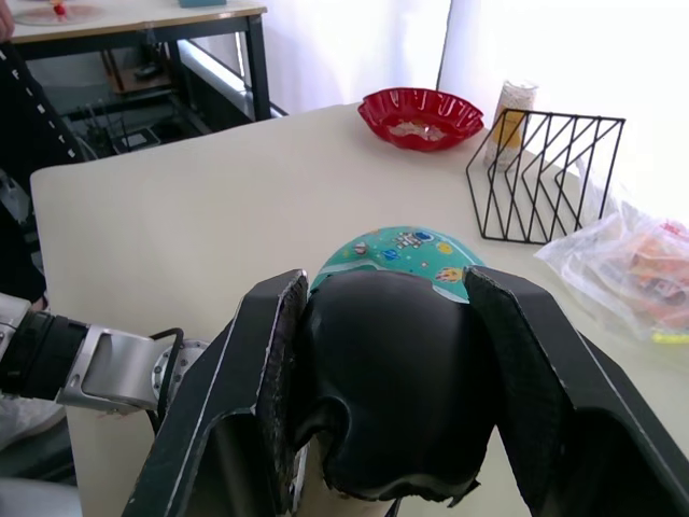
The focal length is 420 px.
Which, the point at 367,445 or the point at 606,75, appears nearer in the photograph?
the point at 367,445

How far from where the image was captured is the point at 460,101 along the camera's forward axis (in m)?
0.873

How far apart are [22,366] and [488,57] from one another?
97.7 cm

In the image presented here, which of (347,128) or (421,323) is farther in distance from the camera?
(347,128)

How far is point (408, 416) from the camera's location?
0.218 ft

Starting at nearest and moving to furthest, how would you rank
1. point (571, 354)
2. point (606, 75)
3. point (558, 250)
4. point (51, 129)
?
point (571, 354) < point (558, 250) < point (606, 75) < point (51, 129)

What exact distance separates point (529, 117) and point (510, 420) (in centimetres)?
60.2

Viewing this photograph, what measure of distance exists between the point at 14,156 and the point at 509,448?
3.745 feet

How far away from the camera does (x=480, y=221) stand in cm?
62.6

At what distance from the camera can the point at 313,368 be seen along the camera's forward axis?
0.239 feet

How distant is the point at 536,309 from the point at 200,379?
0.054 metres

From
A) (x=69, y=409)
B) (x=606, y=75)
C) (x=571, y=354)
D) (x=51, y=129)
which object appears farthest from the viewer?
(x=51, y=129)

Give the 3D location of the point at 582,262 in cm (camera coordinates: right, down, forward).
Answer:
(29.7, 0.8, 53.1)

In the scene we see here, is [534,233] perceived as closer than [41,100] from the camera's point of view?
Yes

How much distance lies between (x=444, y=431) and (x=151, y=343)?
319mm

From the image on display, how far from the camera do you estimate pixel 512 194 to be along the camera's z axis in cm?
64.8

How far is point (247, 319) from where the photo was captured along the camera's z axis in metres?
0.071

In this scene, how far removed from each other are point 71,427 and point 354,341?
436mm

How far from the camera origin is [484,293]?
0.264 feet

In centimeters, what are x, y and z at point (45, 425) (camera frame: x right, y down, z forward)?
(-72.3, 40.8, 100.0)

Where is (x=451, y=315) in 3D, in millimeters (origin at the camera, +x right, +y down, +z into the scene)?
(20, 11, 80)

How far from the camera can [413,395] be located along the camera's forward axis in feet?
0.222

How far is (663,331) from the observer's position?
18.35 inches
